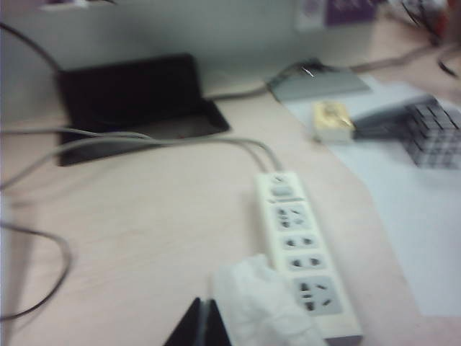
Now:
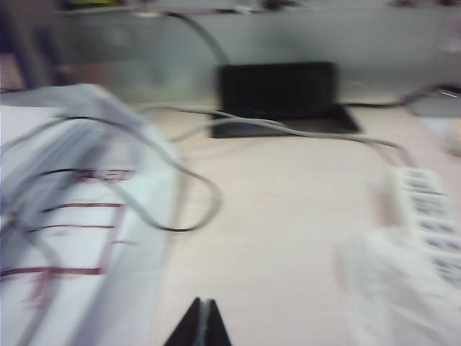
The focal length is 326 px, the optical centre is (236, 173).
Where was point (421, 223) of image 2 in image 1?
[285, 241]
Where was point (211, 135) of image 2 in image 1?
[60, 164]
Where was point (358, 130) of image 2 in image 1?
[226, 128]
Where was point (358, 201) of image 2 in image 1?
[229, 217]
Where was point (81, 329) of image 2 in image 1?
out of view
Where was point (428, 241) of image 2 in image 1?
[292, 261]
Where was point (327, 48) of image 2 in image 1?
[180, 40]
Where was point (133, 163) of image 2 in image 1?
out of view
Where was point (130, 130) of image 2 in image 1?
out of view
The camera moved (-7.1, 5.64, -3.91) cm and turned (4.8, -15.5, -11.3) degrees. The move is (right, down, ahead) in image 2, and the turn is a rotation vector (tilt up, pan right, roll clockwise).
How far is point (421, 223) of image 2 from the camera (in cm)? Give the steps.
Same point in image 1: (285, 241)
Lens distortion: small
Without the rotation = (285, 241) rotated by (-4.8, 15.5, 11.3) degrees = (364, 295)
Shift in y = 295 - 223 = 72 px
Pixels from centre = 295 - 173 = 122 px
Depth = (focal length * move down - pixels from centre * move ahead) / shift = (326 * 5.64 - 122 * (-3.91)) / 72 = (1838.64 - (-477.02)) / 72 = 2315.66 / 72 = 32.2 cm
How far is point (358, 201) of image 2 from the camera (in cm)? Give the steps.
Same point in image 1: (229, 217)
Lens distortion: small
Without the rotation = (229, 217) rotated by (-4.8, 15.5, 11.3) degrees = (307, 253)
Shift in y = 253 - 201 = 52 px
Pixels from centre = 253 - 173 = 80 px
Depth = (focal length * move down - pixels from centre * move ahead) / shift = (326 * 5.64 - 80 * (-3.91)) / 52 = (1838.64 - (-312.8)) / 52 = 2151.44 / 52 = 41.4 cm
